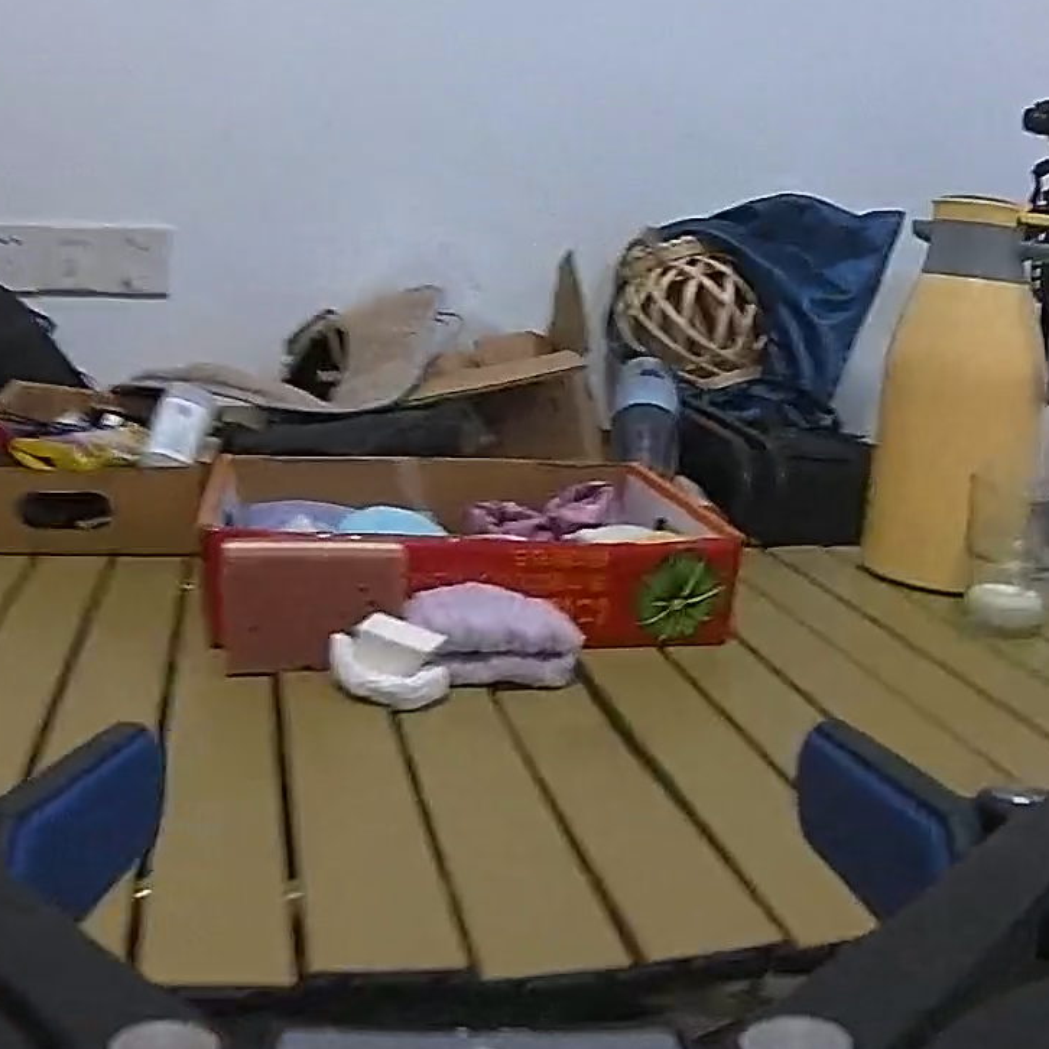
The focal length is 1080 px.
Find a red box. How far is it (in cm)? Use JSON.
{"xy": [276, 591], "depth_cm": 56.0}
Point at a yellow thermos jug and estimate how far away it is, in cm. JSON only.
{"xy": [967, 389], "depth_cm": 75.0}
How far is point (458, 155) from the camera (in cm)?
133.6
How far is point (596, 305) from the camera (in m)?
1.403
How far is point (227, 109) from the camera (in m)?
1.265
